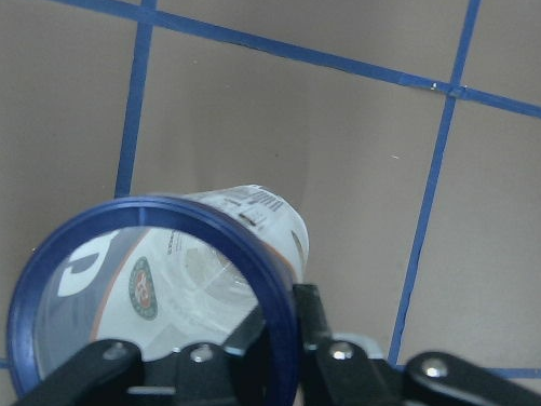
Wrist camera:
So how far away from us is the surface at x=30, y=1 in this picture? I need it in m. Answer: 0.300 m
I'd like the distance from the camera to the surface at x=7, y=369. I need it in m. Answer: 0.327 m
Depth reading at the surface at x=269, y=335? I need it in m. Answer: 0.137 m
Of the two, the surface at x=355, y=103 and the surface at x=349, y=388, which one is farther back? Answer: the surface at x=355, y=103
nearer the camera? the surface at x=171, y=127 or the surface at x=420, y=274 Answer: the surface at x=171, y=127
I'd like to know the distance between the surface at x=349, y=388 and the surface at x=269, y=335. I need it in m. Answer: 0.043 m
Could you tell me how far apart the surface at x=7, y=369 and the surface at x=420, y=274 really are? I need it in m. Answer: 0.321 m
